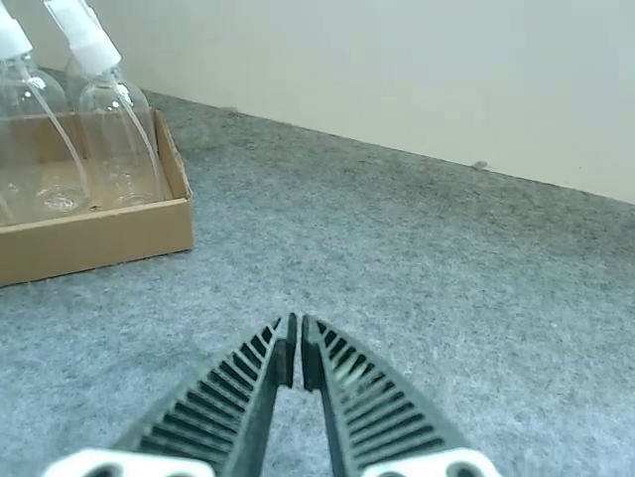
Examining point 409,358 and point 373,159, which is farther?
point 373,159

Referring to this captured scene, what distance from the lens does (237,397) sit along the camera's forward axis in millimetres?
100

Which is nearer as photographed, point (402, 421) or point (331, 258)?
point (402, 421)

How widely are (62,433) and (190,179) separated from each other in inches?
8.74

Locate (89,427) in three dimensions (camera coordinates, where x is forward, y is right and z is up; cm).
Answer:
(20.7, -11.0, -8.7)

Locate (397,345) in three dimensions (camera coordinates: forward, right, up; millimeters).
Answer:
(261, 40, -62)

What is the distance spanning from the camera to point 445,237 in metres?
0.35

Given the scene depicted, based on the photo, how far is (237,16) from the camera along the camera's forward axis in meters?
0.44

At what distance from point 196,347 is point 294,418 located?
6.8 cm

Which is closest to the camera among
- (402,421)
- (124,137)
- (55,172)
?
(402,421)

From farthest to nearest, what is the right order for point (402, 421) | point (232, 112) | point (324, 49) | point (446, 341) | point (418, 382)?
point (232, 112) > point (324, 49) > point (446, 341) > point (418, 382) > point (402, 421)

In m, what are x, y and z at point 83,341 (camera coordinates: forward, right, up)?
(0.243, -0.133, -0.055)

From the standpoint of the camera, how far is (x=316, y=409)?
224 mm

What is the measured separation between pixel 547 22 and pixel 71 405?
415 millimetres

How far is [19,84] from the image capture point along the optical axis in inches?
10.67

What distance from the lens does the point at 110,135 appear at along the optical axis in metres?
0.29

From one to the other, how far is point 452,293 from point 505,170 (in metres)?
0.19

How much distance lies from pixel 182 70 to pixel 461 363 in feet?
1.37

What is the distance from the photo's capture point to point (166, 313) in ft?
0.86

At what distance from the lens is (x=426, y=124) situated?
43.4 cm

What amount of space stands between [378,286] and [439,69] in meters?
0.22

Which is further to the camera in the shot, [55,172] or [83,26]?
[55,172]

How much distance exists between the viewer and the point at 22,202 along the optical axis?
0.33 metres
